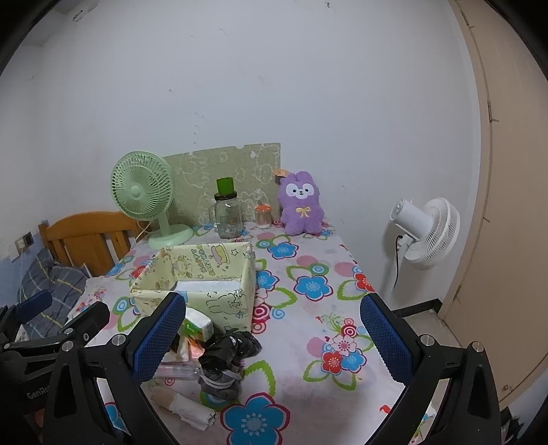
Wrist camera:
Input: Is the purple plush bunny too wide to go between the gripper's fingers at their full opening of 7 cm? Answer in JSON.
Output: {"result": true}
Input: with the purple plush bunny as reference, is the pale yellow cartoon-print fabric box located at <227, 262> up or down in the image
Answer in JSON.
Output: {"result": "down"}
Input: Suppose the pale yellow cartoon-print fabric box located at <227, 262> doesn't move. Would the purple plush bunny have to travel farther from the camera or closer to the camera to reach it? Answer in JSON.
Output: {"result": "closer"}
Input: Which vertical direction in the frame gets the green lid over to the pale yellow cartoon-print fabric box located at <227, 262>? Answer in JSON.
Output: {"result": "down"}
